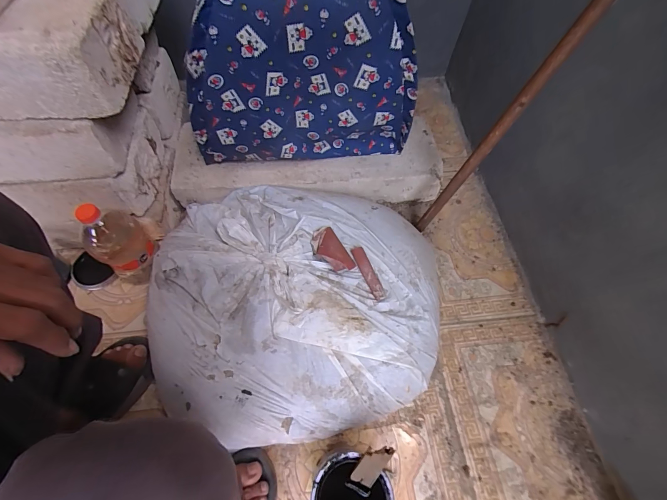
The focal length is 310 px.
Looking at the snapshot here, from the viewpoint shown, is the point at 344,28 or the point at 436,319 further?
the point at 436,319

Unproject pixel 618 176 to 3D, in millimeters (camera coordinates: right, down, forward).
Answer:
(431, -111, 474)

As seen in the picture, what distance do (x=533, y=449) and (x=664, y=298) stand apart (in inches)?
12.36

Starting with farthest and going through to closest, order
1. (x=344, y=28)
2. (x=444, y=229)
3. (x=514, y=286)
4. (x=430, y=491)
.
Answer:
(x=444, y=229), (x=514, y=286), (x=430, y=491), (x=344, y=28)

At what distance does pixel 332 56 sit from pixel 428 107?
0.59m

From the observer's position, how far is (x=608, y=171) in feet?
1.60

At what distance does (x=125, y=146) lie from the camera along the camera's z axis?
55.5 centimetres

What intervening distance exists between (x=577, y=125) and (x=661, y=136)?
5.67 inches

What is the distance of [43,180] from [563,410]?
97.7 cm

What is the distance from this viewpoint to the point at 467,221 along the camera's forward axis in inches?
29.85

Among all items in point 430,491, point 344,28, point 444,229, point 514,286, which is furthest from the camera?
point 444,229

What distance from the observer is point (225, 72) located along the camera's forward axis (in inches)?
18.44

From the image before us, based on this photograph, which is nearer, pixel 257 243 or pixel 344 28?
pixel 344 28

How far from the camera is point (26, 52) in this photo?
37.3 cm

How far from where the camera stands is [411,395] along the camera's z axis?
0.50m

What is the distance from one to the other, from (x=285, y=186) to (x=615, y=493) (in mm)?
773

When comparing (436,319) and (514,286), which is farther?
(514,286)

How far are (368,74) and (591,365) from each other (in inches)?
24.02

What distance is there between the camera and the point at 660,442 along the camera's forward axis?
42.9 cm

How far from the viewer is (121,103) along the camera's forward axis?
0.47m

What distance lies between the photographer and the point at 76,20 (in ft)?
1.31

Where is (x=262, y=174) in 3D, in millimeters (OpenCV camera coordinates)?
(-155, -164, 679)

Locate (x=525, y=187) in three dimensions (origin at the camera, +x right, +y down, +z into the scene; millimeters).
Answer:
(420, -138, 686)
